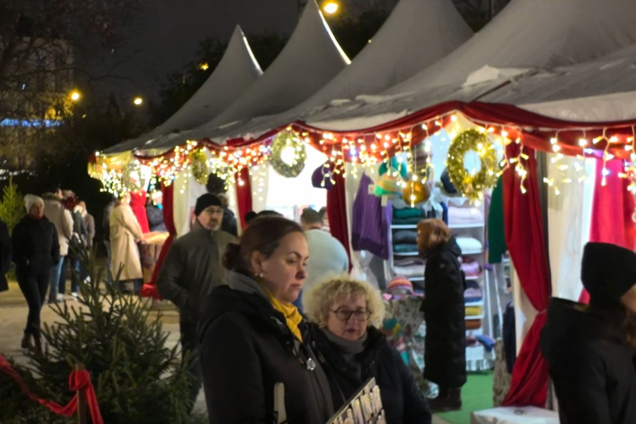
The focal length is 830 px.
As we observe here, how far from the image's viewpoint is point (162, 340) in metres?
4.66

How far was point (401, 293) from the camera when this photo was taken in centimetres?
830

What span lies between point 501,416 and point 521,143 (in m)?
1.91

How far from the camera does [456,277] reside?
7344 millimetres

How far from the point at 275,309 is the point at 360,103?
5.85 metres

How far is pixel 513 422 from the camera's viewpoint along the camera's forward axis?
224 inches

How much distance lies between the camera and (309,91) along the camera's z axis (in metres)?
12.0

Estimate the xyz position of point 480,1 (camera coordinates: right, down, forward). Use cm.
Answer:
(520, -675, 2662)

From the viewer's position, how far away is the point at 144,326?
4.59 metres

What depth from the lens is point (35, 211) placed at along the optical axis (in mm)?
10477

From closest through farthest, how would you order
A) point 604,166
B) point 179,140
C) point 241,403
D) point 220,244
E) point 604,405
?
point 241,403, point 604,405, point 604,166, point 220,244, point 179,140

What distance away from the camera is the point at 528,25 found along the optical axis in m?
7.36

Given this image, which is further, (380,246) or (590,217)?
(380,246)

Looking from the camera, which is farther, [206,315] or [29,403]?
[29,403]

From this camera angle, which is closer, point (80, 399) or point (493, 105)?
point (80, 399)

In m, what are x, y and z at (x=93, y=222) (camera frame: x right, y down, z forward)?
(-4.28, 0.21, 15.85)

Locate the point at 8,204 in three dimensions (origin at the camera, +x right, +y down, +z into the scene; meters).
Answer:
(-7.74, -0.19, 20.81)

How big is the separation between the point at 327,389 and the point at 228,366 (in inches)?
16.3

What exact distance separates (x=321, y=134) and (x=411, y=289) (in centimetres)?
179

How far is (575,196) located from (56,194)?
33.2ft

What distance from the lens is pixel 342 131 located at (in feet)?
24.8

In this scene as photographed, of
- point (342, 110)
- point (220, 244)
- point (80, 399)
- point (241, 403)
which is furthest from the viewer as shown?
point (342, 110)

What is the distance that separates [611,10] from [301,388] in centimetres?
563
